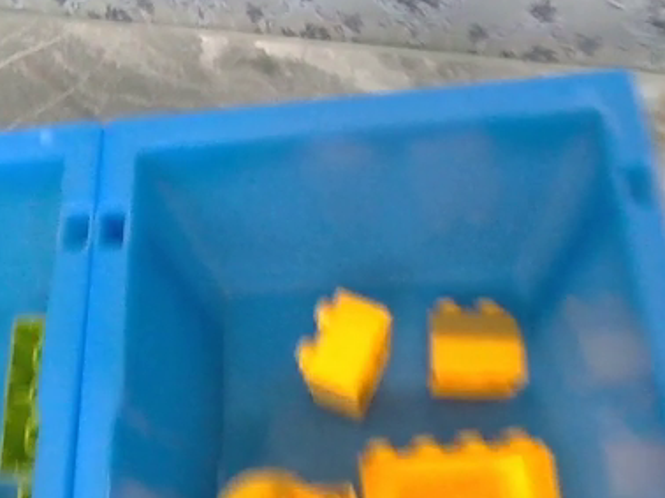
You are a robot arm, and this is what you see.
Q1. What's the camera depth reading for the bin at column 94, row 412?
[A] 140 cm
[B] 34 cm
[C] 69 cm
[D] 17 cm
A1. [D]

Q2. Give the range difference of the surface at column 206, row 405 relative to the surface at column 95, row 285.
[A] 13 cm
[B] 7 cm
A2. [B]

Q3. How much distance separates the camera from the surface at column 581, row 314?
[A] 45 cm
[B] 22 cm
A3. [B]

